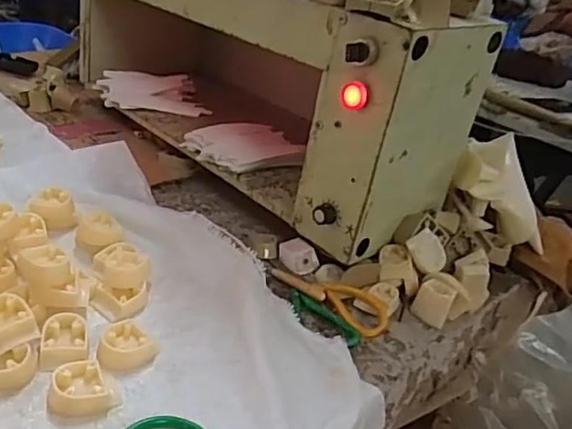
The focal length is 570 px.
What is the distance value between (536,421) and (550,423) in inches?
0.82

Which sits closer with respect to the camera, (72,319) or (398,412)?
(72,319)

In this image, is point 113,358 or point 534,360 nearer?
point 113,358

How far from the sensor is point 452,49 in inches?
24.99

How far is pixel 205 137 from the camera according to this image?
0.88 metres

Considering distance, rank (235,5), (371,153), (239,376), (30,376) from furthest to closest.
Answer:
1. (235,5)
2. (371,153)
3. (239,376)
4. (30,376)

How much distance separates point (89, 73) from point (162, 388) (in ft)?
2.58

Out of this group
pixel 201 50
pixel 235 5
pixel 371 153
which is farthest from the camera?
pixel 201 50

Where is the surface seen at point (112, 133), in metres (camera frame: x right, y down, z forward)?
(-0.323, -0.152, 1.017)

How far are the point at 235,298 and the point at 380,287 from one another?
0.18 meters

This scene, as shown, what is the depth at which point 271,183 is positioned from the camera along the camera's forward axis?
0.83 m

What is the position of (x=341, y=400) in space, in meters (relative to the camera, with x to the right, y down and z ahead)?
(0.051, 0.179, 0.566)

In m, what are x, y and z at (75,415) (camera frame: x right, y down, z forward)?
(-0.187, 0.180, 0.485)

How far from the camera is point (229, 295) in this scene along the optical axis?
653 mm

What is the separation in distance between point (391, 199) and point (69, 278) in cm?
38.7

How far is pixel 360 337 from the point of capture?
0.65 metres

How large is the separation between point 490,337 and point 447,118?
28.8cm

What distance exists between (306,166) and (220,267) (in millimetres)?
166

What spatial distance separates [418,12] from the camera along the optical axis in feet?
1.97

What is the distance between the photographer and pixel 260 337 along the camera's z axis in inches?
23.99

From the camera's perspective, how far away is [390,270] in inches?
28.17

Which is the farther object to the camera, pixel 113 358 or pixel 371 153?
pixel 371 153

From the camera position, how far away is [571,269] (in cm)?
83.0
